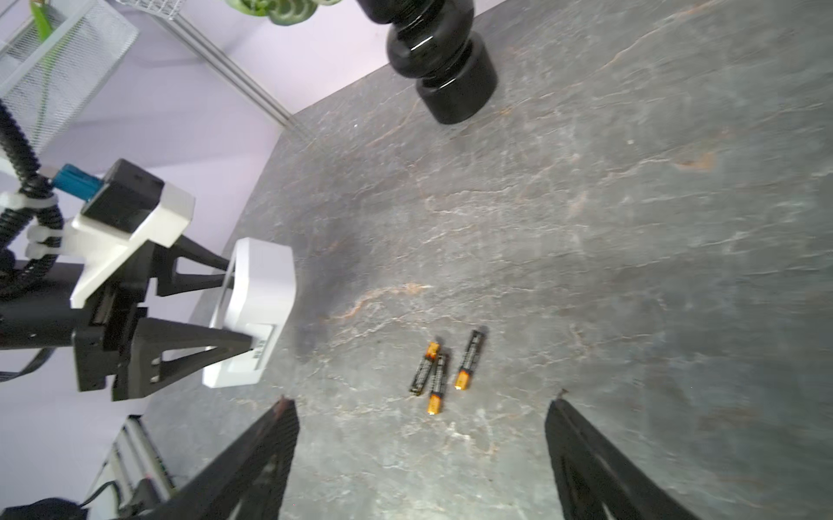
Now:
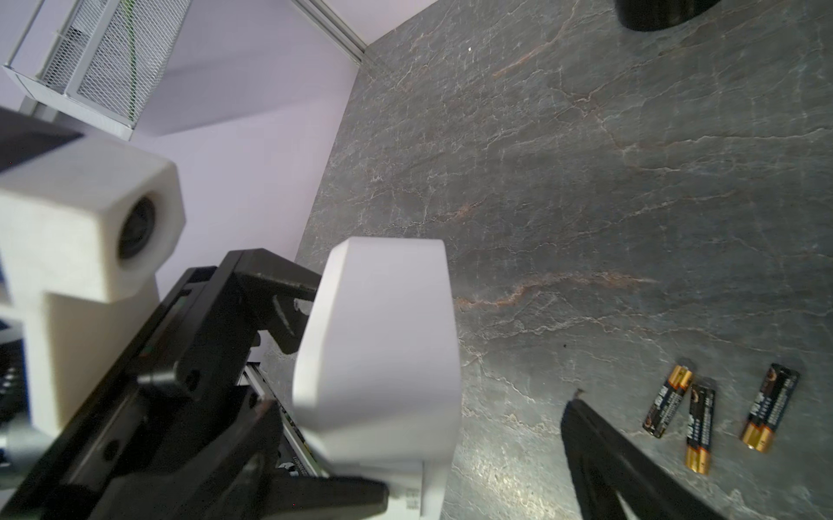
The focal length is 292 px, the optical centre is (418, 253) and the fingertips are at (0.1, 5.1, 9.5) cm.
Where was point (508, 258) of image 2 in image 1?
[355, 280]
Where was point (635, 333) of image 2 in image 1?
[417, 324]
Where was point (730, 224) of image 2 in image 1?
[468, 245]
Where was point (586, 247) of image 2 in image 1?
[400, 267]
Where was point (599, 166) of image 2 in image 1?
[414, 210]
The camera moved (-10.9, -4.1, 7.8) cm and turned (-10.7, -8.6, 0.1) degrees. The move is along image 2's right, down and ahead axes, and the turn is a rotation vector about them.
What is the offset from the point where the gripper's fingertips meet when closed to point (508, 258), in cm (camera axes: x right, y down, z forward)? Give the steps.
Match in image 1: (355, 280)
Lens distortion: small
Corrected for the turn = (355, 280) rotated by (10.7, 8.6, -0.1) degrees = (400, 225)
Disparity in x = 400 − 508 = -108 px
Pixels from centre = 400 − 418 = -18 px
Depth = (focal length × move right − pixels from centre × move ahead) / disparity = (292 × (-10.9) − (-18) × 7.8) / (-108) = (-3182.8 − (-140.4)) / (-108) = -3042.4 / (-108) = 28.2 cm
Right of the camera = (x − centre x) × depth / focal length = (508 − 418) × 28.2 / 292 = 8.7 cm
Down from the camera = (y − centre y) × depth / focal length = (258 − 253) × 28.2 / 292 = 0.5 cm
From the fingertips = (right, down, depth) − fingertips = (8.7, 0.5, 28.2) − (0.1, 5.1, 9.5) = (8.6, -4.6, 18.7) cm
Between the fingers? no
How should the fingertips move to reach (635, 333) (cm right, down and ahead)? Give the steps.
Match in image 1: (417, 324)
Lens distortion: small
Corrected for the turn = (417, 324) rotated by (10.7, 8.6, -0.1) degrees = (461, 268)
Disparity in x = 461 − 635 = -174 px
Pixels from centre = 461 − 418 = 43 px
Depth = (focal length × move right − pixels from centre × move ahead) / disparity = (292 × (-10.9) − 43 × 7.8) / (-174) = (-3182.8 − 335.4) / (-174) = -3518.2 / (-174) = 20.2 cm
Right of the camera ≈ 15.0 cm
Down from the camera ≈ 5.2 cm
From the fingertips = (right, down, depth) − fingertips = (15.0, 5.2, 20.2) − (0.1, 5.1, 9.5) = (14.9, 0.1, 10.7) cm
Between the fingers? no
